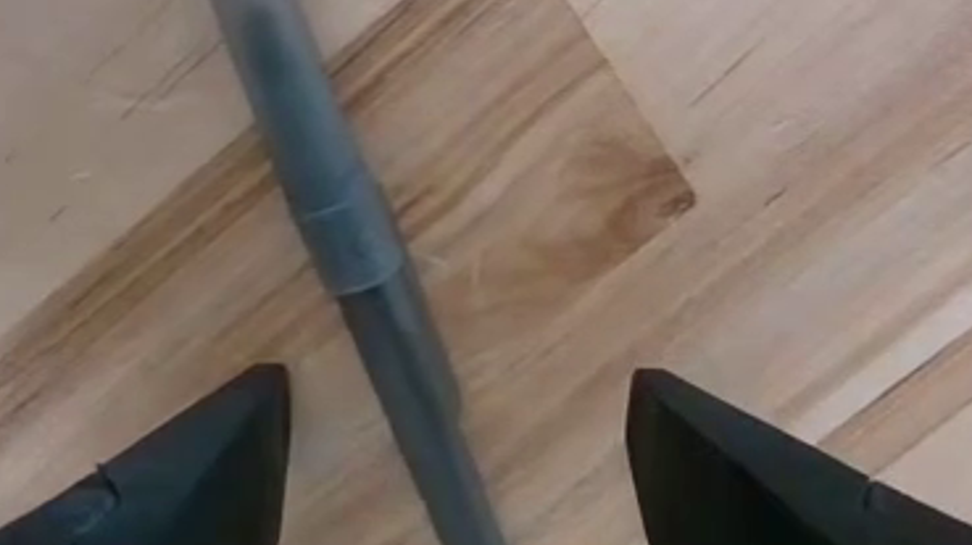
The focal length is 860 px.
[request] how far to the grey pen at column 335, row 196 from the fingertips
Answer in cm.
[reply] About 3.5cm.
